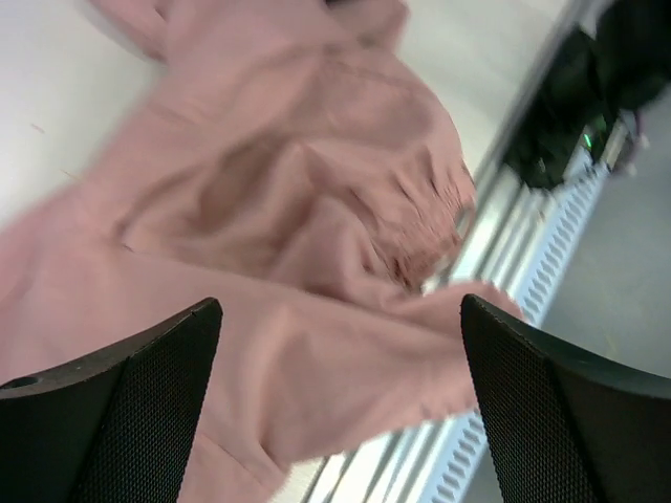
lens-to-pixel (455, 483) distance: 37 cm
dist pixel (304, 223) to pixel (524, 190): 25 cm
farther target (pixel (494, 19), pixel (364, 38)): Pixel (494, 19)
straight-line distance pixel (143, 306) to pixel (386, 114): 24 cm
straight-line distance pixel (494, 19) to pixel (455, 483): 48 cm
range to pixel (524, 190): 43 cm
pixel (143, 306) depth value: 28 cm
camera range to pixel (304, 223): 32 cm
